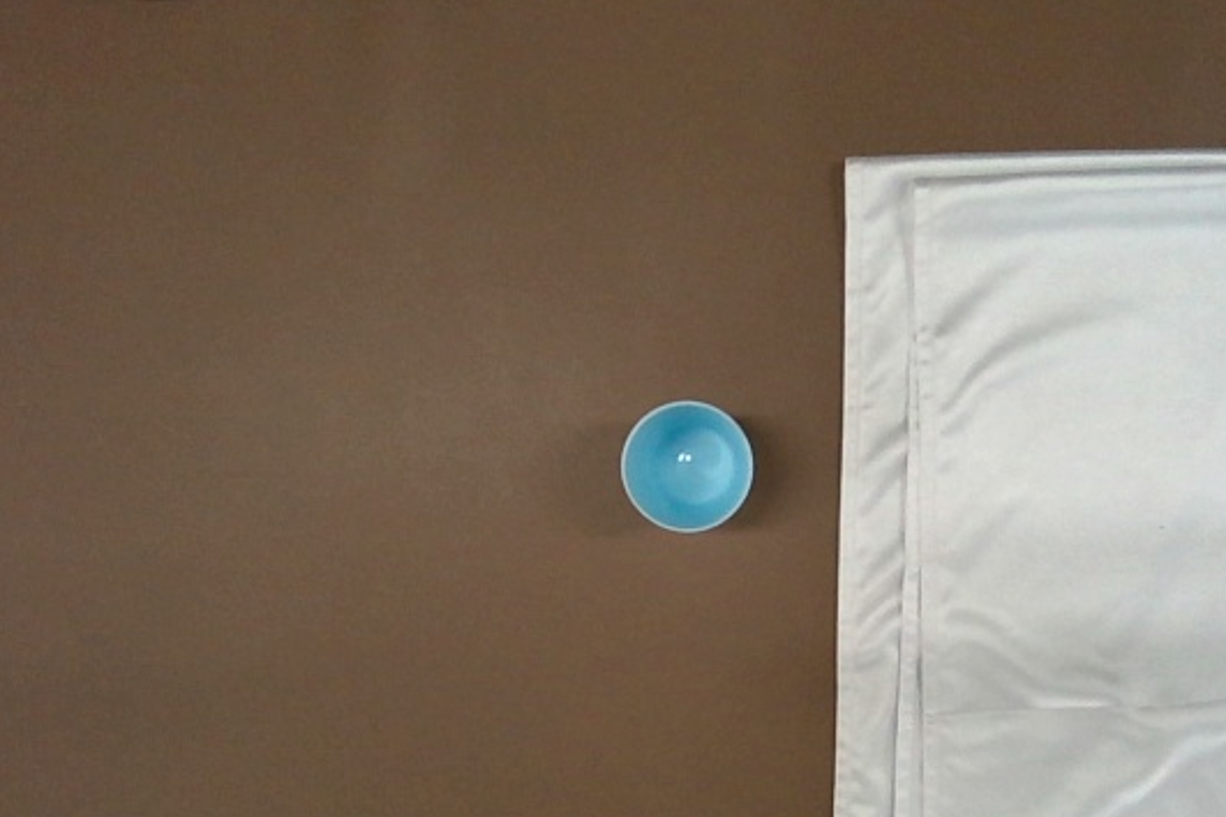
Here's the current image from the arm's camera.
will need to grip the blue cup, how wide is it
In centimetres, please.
A grasp on the blue cup requires a jaw opening of about 8.3 cm.
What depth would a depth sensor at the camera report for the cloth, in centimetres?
Relative to the camera, the cloth sits at a depth of 60.0 cm.
